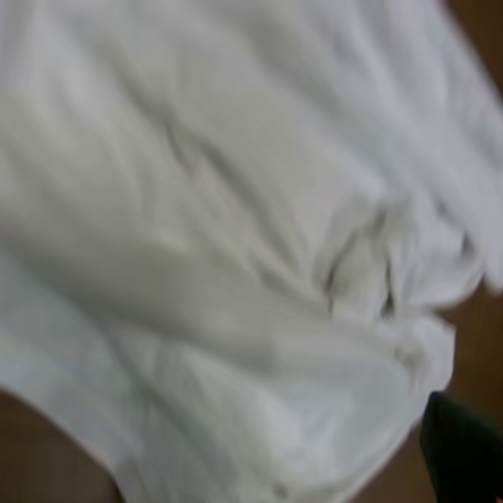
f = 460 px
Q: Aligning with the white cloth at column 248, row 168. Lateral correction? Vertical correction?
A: Right: 0.8 inches, up: 0.4 inches
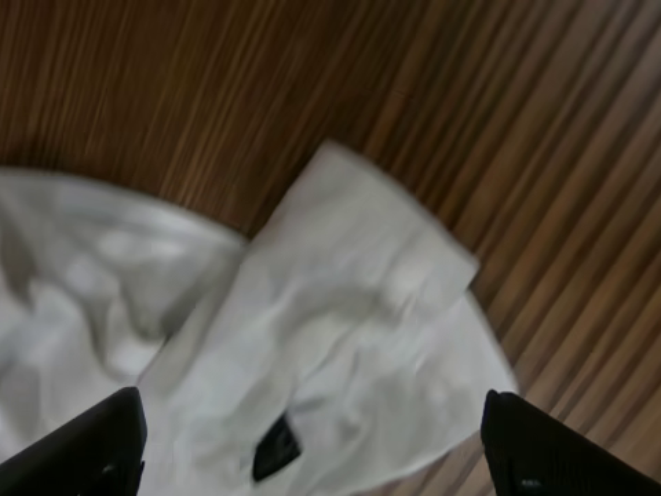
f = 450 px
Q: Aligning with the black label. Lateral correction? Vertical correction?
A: Left: 0.5 inches, down: 1.2 inches
